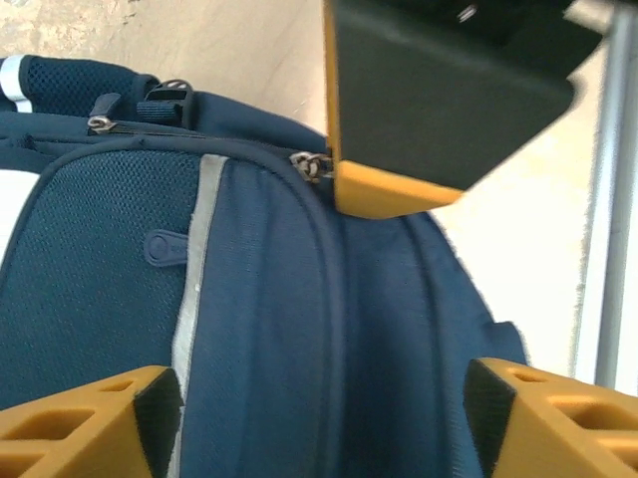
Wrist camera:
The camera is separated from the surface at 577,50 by 84mm.
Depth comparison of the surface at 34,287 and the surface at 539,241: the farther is the surface at 539,241.
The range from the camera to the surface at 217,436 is 120mm.
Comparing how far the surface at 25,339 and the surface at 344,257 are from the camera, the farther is the surface at 25,339.
